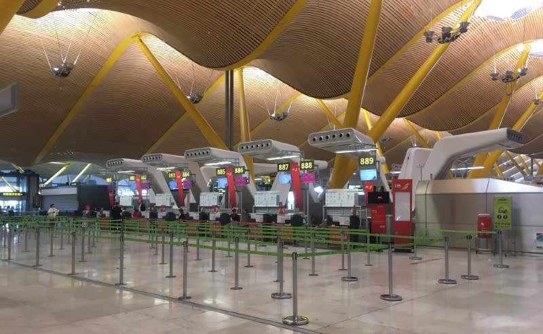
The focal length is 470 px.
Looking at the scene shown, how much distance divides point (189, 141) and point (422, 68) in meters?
28.2

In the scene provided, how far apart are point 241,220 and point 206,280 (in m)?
13.0

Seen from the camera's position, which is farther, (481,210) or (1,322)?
(481,210)

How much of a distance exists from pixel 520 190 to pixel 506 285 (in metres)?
7.27

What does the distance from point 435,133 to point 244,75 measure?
3312 cm

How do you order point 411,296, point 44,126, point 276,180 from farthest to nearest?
point 44,126
point 276,180
point 411,296

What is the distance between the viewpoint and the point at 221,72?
35281mm

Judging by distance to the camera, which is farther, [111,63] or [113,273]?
[111,63]

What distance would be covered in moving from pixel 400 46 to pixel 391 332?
872 inches

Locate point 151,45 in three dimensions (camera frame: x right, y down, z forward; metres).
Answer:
(-7.62, -7.66, 29.94)

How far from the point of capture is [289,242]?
18859 mm

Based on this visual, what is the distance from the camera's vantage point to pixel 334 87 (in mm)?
28969

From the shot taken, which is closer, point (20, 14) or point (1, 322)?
point (1, 322)

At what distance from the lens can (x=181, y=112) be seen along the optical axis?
133ft

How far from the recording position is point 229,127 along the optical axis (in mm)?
28312

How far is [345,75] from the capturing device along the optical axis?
27359mm

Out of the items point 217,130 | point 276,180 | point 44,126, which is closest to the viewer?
point 276,180

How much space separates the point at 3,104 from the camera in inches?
226

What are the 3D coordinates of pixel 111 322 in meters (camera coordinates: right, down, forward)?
(-2.07, 2.02, 6.13)

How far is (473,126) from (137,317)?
45.4m

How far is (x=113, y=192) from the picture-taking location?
3288cm

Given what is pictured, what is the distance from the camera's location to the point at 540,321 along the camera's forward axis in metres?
6.23

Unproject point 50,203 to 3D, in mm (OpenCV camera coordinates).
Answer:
(-21651, 3559, 46406)
